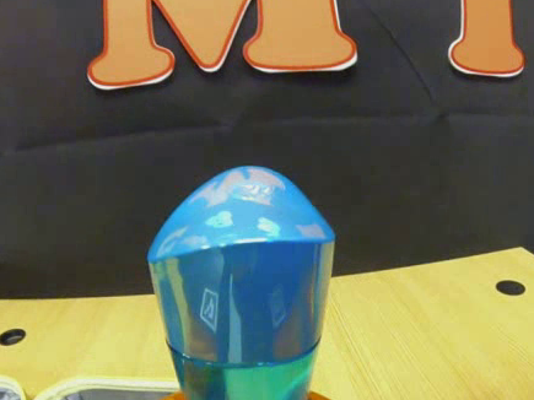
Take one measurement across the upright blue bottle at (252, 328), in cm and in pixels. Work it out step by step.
Real size ≈ 4.0 cm
Edges: (161, 313), (319, 340)
Apparent size = √((319 − 161)² + (340 − 313)²) = 160 px
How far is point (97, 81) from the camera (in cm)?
49.0
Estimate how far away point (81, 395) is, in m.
0.368
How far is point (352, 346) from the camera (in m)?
0.500
